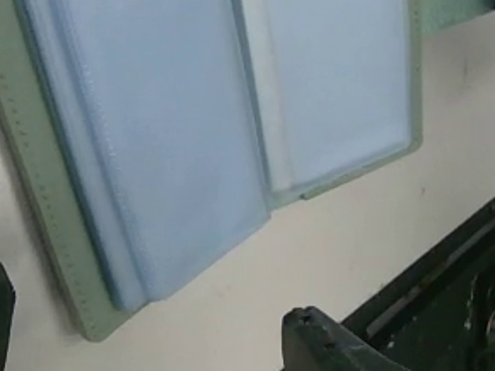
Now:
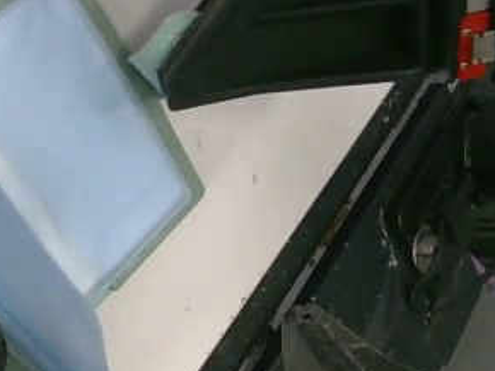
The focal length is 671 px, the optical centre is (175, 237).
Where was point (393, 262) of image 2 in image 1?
[467, 324]
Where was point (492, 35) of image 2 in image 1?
moved
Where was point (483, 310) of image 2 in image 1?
out of view
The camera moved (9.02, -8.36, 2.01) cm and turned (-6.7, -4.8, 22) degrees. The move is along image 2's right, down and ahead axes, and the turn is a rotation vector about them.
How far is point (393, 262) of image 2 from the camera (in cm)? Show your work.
In image 1: (467, 324)
Lens distortion: small
Without the rotation = (467, 324) rotated by (6.7, 4.8, -22) degrees = (533, 117)
Shift in y = 117 - 262 = -145 px
Pixels from centre = 117 - 237 = -120 px
Depth = (focal length · move down - pixels from centre · move ahead) / shift = (671 · (-8.36) - (-120) · 2.01) / (-145) = (-5609.56 - (-241.2)) / (-145) = -5368.36 / (-145) = 37.0 cm
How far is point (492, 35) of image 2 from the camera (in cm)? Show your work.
In image 1: it moved, so can't triangulate
Depth ≈ 18.0 cm
